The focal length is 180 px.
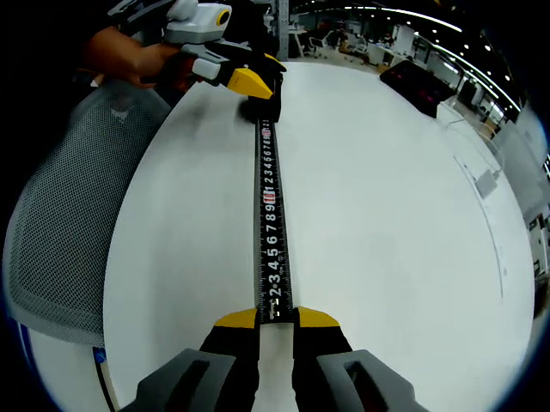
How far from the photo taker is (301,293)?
0.128 m

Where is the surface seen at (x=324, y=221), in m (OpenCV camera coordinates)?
(0.041, 0.003, 0.154)

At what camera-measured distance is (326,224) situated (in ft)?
0.500

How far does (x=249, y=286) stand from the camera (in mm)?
132

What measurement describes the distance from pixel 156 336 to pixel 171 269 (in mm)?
67

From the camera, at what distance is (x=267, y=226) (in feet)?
0.446

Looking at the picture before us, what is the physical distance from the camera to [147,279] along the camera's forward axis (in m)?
0.133

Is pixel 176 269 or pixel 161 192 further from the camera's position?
pixel 161 192

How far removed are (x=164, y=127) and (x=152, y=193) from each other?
0.160 metres

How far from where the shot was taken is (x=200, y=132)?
226 mm

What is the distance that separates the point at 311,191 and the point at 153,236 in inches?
6.43

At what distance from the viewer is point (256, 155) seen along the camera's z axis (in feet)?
0.618

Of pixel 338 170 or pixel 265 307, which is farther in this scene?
pixel 338 170

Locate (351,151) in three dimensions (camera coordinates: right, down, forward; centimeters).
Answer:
(8.7, -7.8, 19.1)

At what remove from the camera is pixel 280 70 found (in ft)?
0.640

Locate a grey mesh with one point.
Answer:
(60, 223)

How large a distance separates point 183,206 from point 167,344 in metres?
0.135
